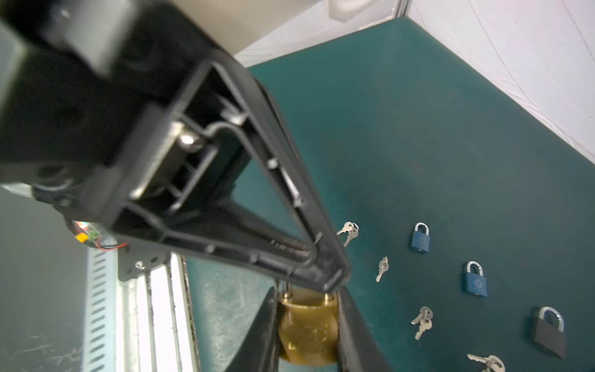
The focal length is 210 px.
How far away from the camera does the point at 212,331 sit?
0.921ft

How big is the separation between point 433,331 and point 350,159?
26.9cm

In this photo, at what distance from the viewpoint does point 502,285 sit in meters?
0.30

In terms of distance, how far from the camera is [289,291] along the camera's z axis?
81 millimetres

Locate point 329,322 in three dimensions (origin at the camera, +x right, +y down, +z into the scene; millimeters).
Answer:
(7, 47, 73)

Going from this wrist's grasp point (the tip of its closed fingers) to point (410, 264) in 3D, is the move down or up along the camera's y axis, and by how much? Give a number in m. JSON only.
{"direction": "down", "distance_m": 0.070}

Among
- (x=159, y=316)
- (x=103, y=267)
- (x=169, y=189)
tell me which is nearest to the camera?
(x=169, y=189)

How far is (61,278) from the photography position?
31.2 centimetres

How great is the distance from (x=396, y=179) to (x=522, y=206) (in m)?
0.21

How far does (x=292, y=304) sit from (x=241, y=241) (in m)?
0.03

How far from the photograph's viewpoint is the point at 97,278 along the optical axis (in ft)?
1.02

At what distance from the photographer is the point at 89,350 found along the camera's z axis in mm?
273

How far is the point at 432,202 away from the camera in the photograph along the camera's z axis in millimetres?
358

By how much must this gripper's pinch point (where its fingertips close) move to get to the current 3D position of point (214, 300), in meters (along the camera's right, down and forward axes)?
(-0.132, 0.111, 0.203)

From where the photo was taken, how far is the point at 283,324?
75mm

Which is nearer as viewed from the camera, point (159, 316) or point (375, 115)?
point (159, 316)

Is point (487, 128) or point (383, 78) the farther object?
point (383, 78)

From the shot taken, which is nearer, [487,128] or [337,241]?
[337,241]

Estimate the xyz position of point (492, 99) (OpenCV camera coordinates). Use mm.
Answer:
(410, -167, 468)

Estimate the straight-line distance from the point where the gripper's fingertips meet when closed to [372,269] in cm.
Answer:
24.9

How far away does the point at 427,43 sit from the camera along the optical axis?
56.7cm

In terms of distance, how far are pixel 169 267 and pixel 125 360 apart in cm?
10.7

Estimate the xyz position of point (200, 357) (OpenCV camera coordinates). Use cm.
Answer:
(-14.0, 21.5, 26.9)

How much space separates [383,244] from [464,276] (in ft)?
0.39

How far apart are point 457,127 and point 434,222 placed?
21.4 centimetres

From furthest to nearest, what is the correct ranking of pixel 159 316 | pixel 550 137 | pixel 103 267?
1. pixel 550 137
2. pixel 103 267
3. pixel 159 316

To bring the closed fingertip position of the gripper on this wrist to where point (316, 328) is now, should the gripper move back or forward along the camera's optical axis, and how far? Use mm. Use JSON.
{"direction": "back", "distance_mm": 25}
